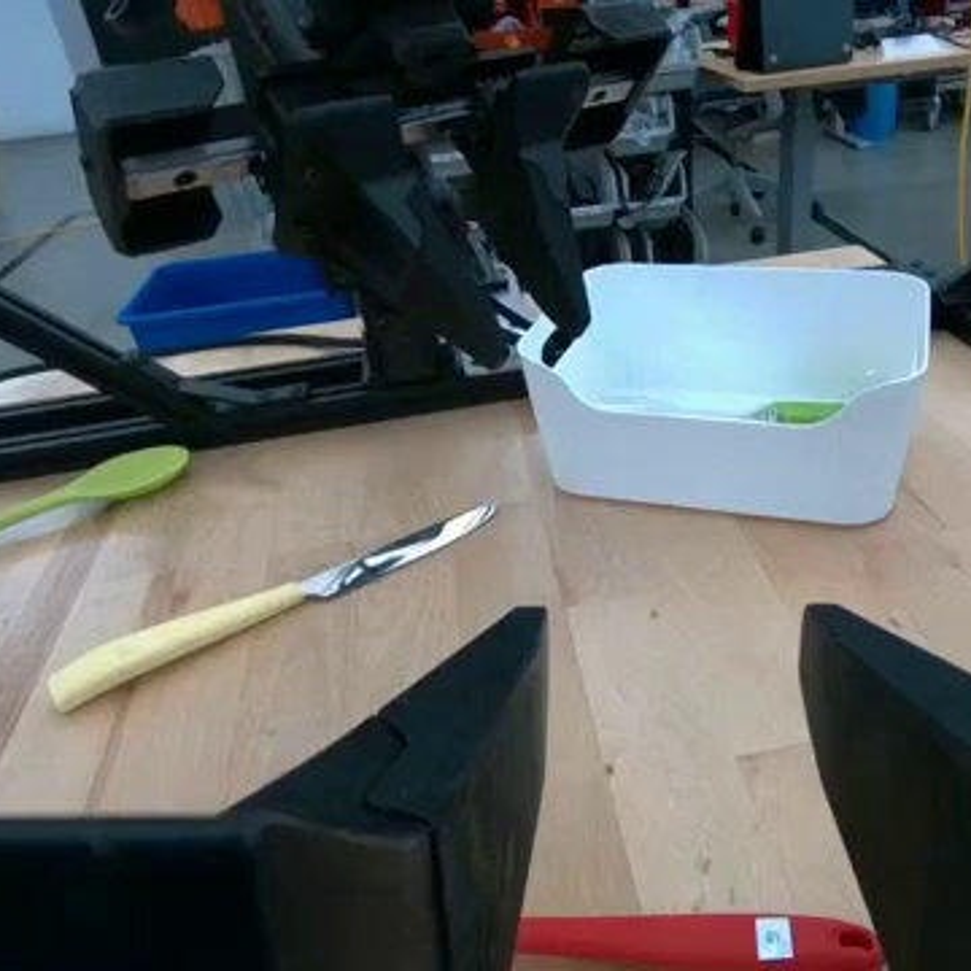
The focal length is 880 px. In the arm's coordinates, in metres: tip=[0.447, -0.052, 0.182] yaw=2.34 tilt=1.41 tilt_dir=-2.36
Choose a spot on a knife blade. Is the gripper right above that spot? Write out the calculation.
Knife blade: pixel (117, 662)
Spot straight below the gripper: below the image
Offset right in the image ≈ -0.230 m
Offset up in the image ≈ 0.201 m
Image right, in the arm's axes = (cos(yaw), sin(yaw)) = (cos(2.34), sin(2.34)) = (-0.696, 0.718)
Image up, in the arm's axes = (-sin(yaw), cos(yaw)) = (-0.718, -0.696)
Move = offset right * image right + offset up * image up = -0.230 * (-0.696, 0.718) + 0.201 * (-0.718, -0.696) = (0.016, -0.305) m
Target = tip + move = (0.447, -0.052) + (0.016, -0.305) = (0.463, -0.357) m
Distance to move = sqrt(0.016^2 + (-0.305)^2) = 0.305 m
Lined up (within 0.02 m)? 0.305 >= 0.02, so no
